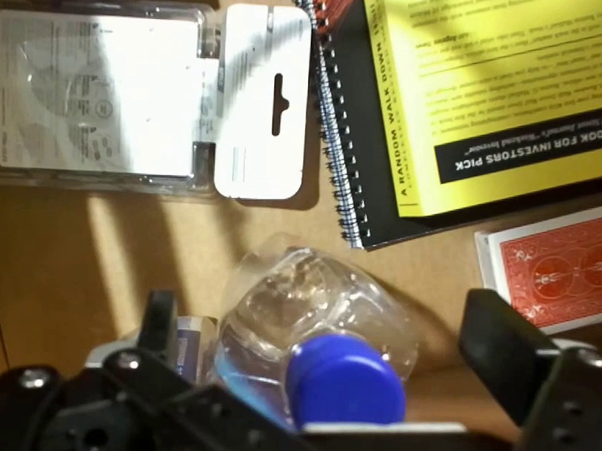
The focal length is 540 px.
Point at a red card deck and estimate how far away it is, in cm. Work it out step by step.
Pixel: (575, 263)
Edge pixels: (561, 216), (586, 325)
Apparent size = √((586 - 561)² + (325 - 216)²) = 112 px
Physical size ≈ 6.5 cm
Depth = focal length · physical size / apparent size = 540 · 6.5 / 112 = 31.3 cm
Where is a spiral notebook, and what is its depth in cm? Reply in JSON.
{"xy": [353, 178], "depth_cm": 30.2}
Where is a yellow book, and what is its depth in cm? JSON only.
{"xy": [528, 74], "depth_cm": 26.8}
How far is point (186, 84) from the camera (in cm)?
28.3
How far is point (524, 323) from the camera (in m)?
0.14
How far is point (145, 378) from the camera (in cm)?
11.0
